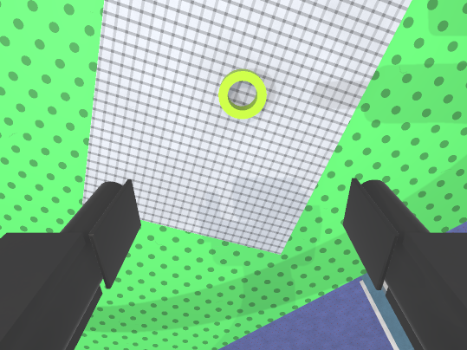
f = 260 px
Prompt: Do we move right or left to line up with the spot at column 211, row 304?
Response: left

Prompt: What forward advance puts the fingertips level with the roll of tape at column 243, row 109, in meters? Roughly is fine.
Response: approx. 0.19 m

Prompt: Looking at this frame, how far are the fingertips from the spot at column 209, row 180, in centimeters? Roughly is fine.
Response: approx. 24 cm

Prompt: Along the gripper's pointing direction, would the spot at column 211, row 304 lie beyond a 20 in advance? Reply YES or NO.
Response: NO

